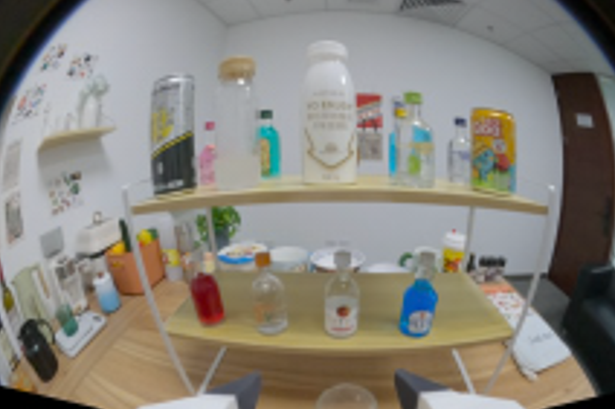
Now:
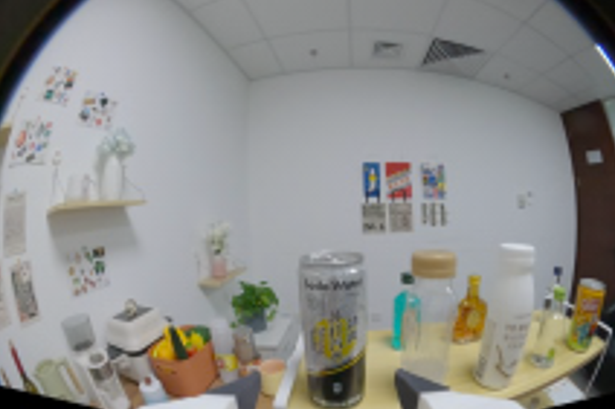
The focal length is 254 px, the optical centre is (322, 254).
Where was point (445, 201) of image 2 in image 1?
hidden
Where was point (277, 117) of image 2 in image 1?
[251, 55]
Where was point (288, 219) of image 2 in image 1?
hidden
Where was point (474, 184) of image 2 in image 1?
[449, 120]
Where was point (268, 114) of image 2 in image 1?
[243, 53]
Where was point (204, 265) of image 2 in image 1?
hidden
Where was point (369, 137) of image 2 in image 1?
hidden
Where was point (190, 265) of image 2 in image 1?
hidden
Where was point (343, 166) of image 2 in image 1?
hidden
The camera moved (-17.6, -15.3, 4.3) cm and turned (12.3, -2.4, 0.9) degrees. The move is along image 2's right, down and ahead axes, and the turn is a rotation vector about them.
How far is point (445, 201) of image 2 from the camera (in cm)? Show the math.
Same point in image 1: hidden, so can't triangulate
Estimated depth ≈ 187.1 cm
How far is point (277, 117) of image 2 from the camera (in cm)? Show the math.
Same point in image 1: (251, 55)
Lens distortion: too large to triangulate
Estimated depth ≈ 189.9 cm
